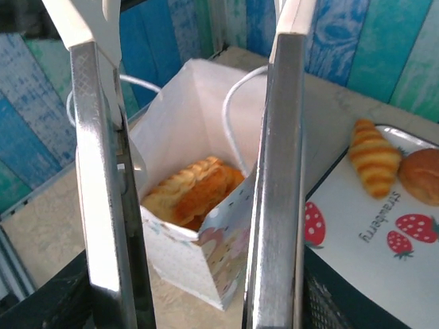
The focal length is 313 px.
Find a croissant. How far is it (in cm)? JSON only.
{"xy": [372, 155], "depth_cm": 50.6}
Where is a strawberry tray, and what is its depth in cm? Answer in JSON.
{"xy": [351, 265], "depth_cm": 45.1}
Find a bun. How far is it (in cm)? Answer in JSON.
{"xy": [424, 175], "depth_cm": 47.8}
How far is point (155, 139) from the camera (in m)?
0.376
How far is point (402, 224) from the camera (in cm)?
47.6
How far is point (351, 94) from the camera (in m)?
0.676
